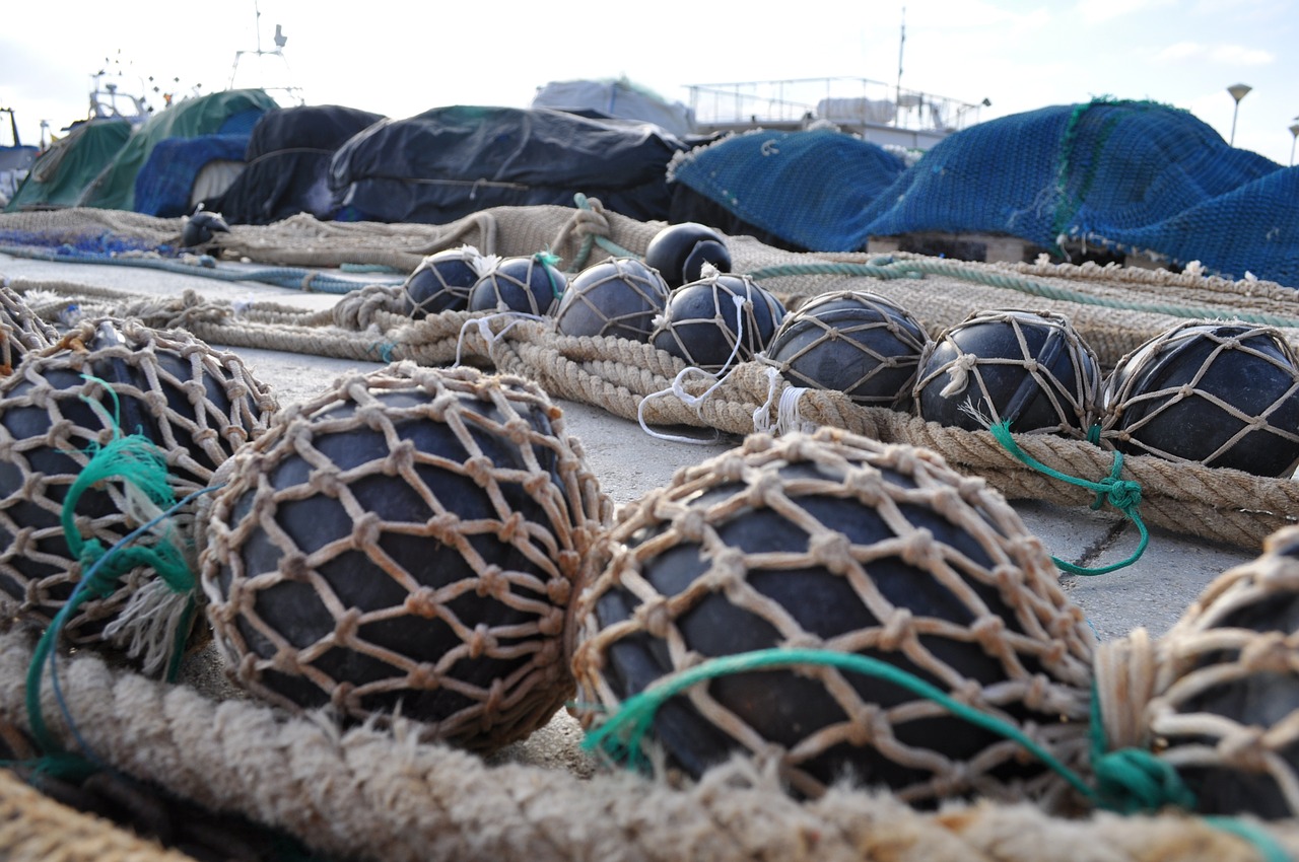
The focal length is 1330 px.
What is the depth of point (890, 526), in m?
0.623
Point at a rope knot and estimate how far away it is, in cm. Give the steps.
Position in the image: (1140, 783)
Edges: (1095, 770), (1193, 797)
Size in pixels = √((1193 − 1095)² + (797 − 770)²) = 102 px
Actual size ≈ 4.4 cm
Depth = focal length × actual size / size in pixels = 1330 × 4.4 / 102 = 57.4 cm
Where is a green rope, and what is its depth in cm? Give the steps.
Position in the image: (648, 703)
Edges: (590, 733), (1089, 788)
Size in pixels = √((1089 − 590)² + (788 − 733)²) = 502 px
Actual size ≈ 22.5 cm
Depth = focal length × actual size / size in pixels = 1330 × 22.5 / 502 = 59.6 cm
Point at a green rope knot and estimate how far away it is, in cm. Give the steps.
Position in the image: (1100, 488)
Edges: (1002, 421), (1145, 547)
Size in pixels = √((1145 − 1002)² + (547 − 421)²) = 191 px
Actual size ≈ 16.1 cm
Depth = focal length × actual size / size in pixels = 1330 × 16.1 / 191 = 112.1 cm
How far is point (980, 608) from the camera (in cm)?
60.9
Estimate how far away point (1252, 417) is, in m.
1.087
